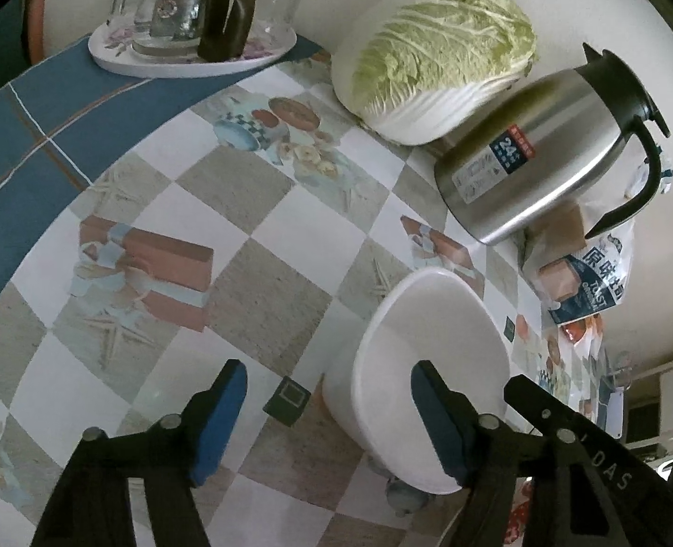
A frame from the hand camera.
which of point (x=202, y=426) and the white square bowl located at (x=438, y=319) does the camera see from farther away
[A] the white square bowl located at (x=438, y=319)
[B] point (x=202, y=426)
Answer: [A]
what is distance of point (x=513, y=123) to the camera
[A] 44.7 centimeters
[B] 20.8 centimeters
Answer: [B]
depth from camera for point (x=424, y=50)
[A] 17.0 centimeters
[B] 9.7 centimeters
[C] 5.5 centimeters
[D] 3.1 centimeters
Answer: [A]
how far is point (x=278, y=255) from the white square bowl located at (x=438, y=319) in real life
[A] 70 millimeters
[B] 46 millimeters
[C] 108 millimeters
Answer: [C]
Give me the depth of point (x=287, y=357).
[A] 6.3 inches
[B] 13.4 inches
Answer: [A]
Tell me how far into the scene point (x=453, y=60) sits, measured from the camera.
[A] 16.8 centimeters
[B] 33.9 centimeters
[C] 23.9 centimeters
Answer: [A]
